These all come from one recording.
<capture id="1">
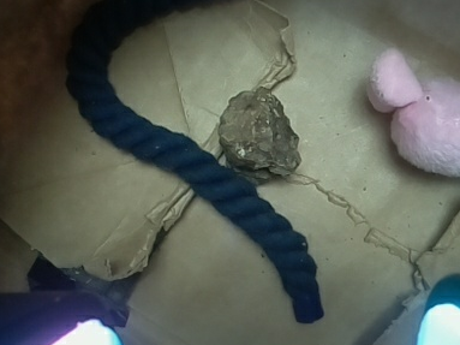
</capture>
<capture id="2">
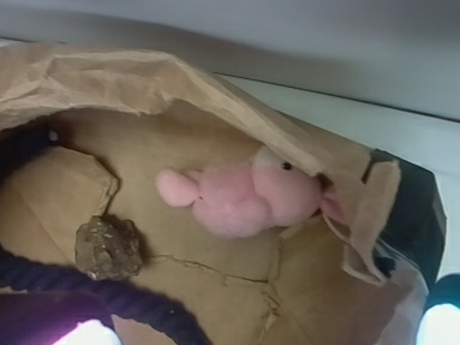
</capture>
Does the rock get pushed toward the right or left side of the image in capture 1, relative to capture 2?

right

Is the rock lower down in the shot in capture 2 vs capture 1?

yes

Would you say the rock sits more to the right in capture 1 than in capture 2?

yes

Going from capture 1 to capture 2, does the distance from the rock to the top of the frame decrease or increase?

increase

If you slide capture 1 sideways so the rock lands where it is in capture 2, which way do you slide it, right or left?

left

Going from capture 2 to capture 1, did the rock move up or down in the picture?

up

